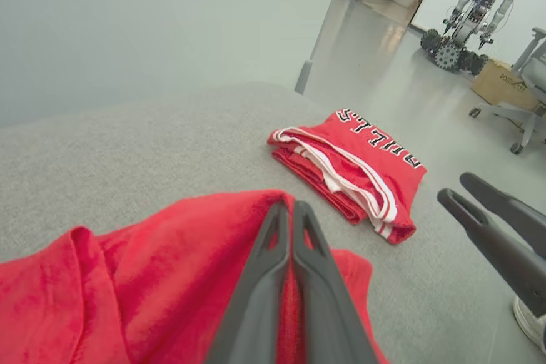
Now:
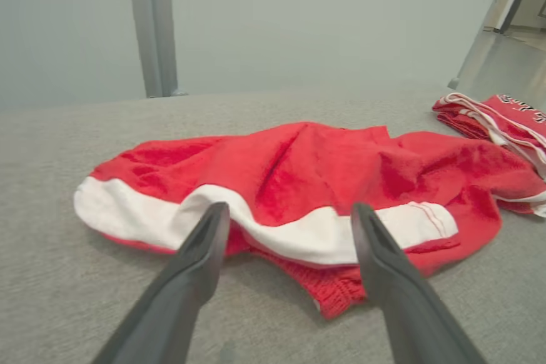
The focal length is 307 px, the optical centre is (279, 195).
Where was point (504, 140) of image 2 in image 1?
[338, 185]
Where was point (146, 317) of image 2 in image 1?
on the gripper
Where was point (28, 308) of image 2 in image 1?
out of view
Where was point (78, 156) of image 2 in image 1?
out of view
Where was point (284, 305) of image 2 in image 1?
out of view
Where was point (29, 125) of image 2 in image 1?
out of view
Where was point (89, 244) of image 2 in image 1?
out of view
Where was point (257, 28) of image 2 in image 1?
[49, 8]
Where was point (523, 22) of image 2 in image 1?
out of view
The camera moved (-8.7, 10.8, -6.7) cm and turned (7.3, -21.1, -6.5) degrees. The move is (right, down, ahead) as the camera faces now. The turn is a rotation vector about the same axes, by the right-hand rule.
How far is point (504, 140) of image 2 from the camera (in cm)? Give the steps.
In image 1: (338, 185)
Lens distortion: small
Without the rotation = (338, 185) rotated by (-7.3, 21.1, 6.5) degrees = (470, 241)
Disparity in y = 241 − 140 = 101 px
Pixels from centre = 241 − 195 = 46 px
Depth = (focal length × move down − pixels from centre × move ahead) ÷ disparity = (307 × 10.8 − 46 × (-6.7)) ÷ 101 = (3315.6 − (-308.2)) ÷ 101 = 3623.8 ÷ 101 = 35.9 cm
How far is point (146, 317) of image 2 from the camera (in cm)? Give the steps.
In image 1: it moves with the camera, so can't triangulate
Estimated depth ≈ 6.4 cm
